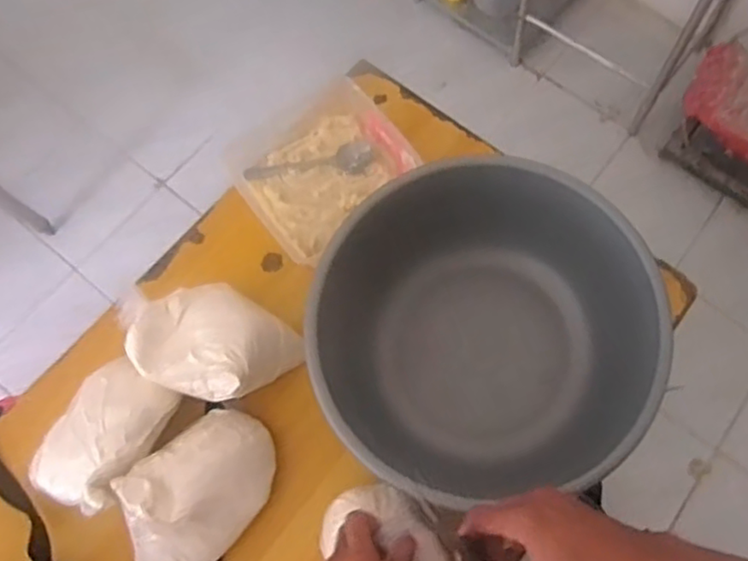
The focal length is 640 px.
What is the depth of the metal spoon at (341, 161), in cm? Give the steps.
Edge pixels: (246, 179), (373, 147)
Actual size across the view: about 17.2 cm
Size in pixels = sqrt((373 - 246)^2 + (179 - 147)^2) = 131 px
Depth = focal length * actual size / size in pixels = 640 * 17.2 / 131 = 84.0 cm
